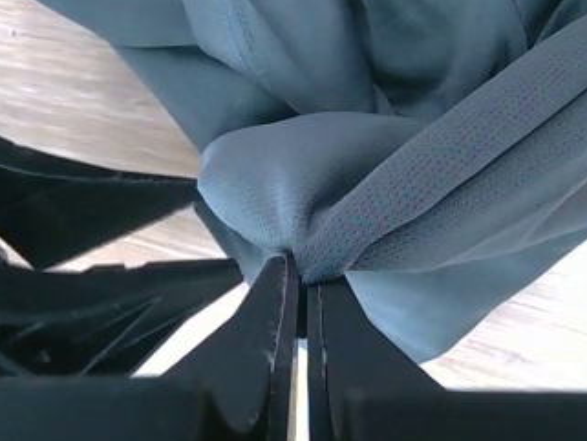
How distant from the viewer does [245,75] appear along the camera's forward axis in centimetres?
27.7

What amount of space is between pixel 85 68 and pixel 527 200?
0.242 m

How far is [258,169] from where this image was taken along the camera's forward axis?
0.498 feet

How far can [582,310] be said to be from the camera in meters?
0.268

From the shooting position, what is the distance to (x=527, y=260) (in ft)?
0.812

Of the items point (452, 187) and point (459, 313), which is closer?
point (452, 187)

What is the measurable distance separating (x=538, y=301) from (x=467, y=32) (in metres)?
0.108

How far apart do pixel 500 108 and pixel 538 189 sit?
0.87 inches

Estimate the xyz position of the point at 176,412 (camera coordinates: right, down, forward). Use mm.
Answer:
(-6, 10, 37)

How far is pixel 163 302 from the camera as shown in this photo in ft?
0.878

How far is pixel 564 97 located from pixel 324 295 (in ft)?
0.319

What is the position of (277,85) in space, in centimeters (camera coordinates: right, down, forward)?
(-0.6, -5.1, 26.6)

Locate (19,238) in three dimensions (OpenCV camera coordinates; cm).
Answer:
(-10.6, 0.7, 28.1)

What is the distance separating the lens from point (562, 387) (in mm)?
285

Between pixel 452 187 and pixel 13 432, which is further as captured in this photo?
pixel 452 187

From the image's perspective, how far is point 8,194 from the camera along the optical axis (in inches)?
10.21

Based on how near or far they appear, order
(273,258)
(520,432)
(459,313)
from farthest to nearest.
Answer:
(459,313) → (273,258) → (520,432)

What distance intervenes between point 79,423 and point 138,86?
31.1 cm

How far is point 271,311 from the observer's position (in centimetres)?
10.8

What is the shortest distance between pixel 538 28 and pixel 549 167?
0.268 ft

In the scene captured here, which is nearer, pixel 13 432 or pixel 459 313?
pixel 13 432

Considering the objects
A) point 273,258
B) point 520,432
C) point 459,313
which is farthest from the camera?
point 459,313

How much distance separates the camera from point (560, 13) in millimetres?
222
